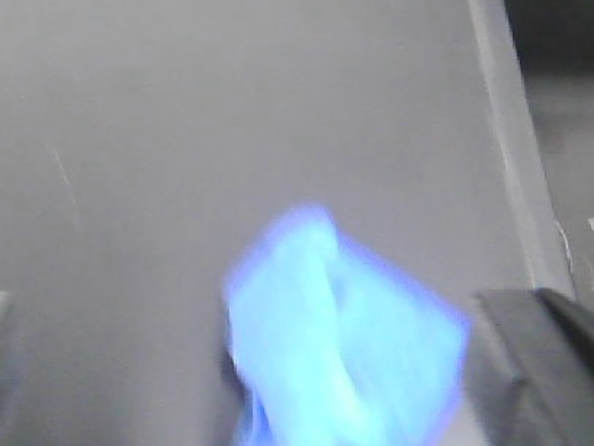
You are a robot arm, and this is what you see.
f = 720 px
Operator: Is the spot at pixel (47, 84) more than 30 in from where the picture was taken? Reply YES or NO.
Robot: NO.
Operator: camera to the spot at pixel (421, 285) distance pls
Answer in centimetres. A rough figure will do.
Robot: Close to 40 cm.
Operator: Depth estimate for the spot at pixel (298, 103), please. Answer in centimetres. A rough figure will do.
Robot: 45 cm or so.
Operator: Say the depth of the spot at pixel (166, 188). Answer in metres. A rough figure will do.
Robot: Looks like 0.41 m.
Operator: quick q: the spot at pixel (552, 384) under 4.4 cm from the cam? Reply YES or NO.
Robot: NO.
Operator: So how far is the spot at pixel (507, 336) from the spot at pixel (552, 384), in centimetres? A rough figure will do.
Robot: My estimate is 1 cm.
